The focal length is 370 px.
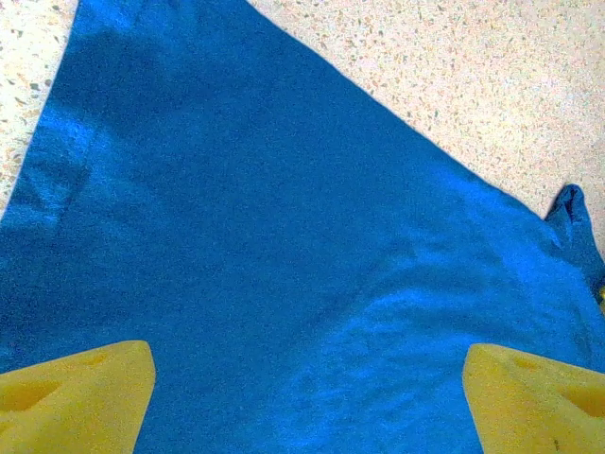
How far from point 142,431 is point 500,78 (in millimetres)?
331

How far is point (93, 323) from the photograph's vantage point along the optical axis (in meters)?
0.153

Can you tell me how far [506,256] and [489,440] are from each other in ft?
0.900

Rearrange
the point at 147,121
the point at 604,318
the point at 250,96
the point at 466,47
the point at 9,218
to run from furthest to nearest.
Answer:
the point at 604,318 → the point at 466,47 → the point at 250,96 → the point at 147,121 → the point at 9,218

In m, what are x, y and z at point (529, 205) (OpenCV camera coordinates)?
(0.209, -0.019, 0.335)

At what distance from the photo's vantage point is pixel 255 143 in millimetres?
182

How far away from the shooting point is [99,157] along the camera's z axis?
0.146 meters

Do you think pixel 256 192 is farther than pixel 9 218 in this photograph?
Yes

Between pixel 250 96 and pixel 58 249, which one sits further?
pixel 250 96

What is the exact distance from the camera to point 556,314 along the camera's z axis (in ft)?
1.260

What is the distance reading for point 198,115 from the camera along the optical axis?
0.165 metres

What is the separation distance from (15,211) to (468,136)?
0.274 meters

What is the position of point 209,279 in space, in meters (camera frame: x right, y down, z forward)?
(-0.045, 0.026, 0.178)

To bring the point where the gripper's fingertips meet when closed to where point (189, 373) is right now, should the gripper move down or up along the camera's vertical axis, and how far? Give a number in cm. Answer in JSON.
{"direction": "down", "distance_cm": 3.7}

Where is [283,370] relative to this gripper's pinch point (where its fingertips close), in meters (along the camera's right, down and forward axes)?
(-0.012, 0.047, 0.115)

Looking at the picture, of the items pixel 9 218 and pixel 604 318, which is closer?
pixel 9 218

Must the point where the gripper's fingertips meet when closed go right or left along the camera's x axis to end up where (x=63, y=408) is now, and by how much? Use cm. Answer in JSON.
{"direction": "left", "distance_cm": 4.2}

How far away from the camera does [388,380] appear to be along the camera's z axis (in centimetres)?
25.8

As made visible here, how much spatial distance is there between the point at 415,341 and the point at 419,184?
0.114 m

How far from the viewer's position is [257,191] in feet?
0.609

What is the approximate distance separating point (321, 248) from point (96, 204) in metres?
0.116

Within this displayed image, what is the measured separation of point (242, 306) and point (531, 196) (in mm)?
288

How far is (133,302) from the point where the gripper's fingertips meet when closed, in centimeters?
10.2

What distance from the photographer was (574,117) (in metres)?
0.354

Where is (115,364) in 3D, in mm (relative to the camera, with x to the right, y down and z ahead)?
(-40, 29, 77)

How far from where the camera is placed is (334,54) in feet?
0.656

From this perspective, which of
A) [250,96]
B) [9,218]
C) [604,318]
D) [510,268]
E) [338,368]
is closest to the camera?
[9,218]
